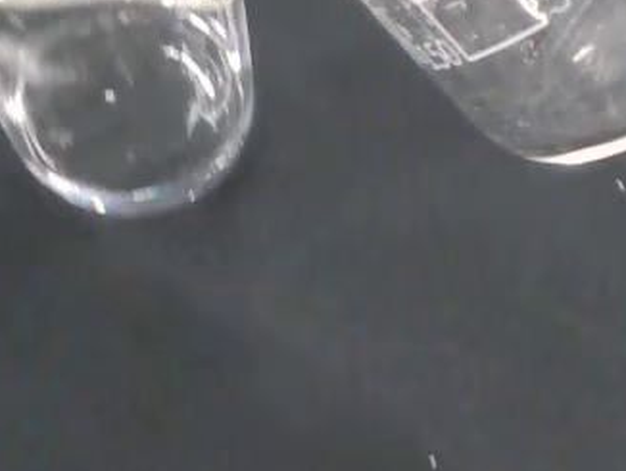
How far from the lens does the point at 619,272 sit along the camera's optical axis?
286 mm

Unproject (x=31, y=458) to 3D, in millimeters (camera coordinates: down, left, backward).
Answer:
(50, 63, -267)

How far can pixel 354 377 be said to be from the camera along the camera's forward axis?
274mm

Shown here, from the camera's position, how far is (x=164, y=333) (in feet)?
0.916

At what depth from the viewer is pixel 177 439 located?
268 millimetres

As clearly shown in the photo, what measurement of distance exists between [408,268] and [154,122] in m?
0.071

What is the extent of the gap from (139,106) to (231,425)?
0.077m

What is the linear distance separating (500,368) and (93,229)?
0.343 feet

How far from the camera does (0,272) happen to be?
0.936 feet

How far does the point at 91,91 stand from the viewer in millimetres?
265

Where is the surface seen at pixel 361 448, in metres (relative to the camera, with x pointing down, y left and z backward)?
(0.049, -0.011, -0.267)

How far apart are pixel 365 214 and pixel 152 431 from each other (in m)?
0.074

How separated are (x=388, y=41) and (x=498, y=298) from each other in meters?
0.078

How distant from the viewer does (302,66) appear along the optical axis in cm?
31.0

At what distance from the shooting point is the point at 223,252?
288 millimetres

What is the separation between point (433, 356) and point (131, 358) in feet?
0.233

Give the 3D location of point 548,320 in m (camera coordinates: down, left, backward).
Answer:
(0.020, -0.057, -0.281)

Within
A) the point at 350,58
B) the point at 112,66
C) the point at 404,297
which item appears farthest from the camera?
the point at 350,58

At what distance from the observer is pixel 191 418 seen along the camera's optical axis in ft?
0.887

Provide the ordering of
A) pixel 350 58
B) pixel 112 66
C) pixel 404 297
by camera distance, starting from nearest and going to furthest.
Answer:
pixel 112 66, pixel 404 297, pixel 350 58

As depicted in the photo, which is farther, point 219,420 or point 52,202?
point 52,202

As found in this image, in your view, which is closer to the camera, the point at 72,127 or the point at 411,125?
the point at 72,127
